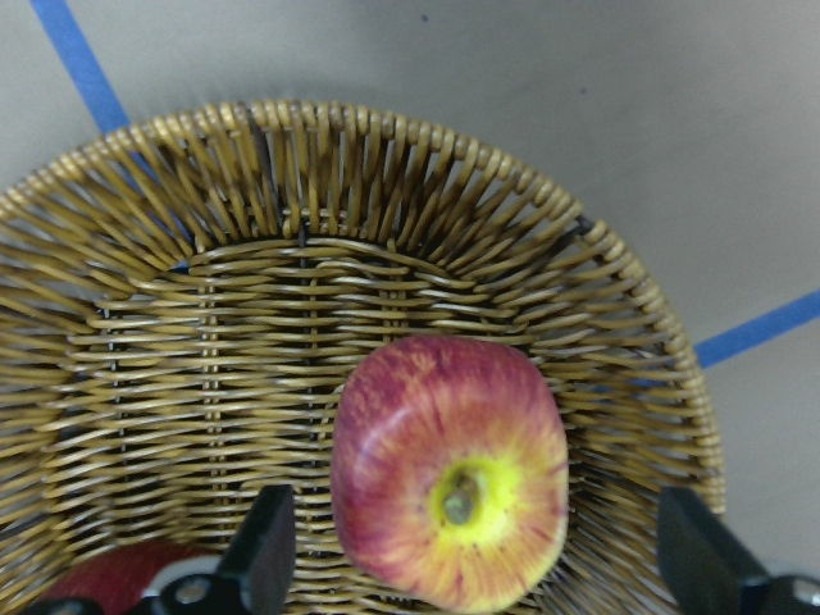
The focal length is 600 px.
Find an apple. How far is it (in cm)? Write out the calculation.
Pixel: (449, 464)
Edge pixels: (331, 474), (566, 474)
Span in the image = 566 - 331 = 235 px
Real span ~ 6.1 cm
Depth = focal length * real span / span in the image = 600 * 6.1 / 235 = 15.6 cm
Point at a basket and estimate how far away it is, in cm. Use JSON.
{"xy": [206, 263], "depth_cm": 19.9}
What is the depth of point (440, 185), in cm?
17.4
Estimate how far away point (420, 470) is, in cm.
14.6
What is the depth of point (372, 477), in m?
0.15
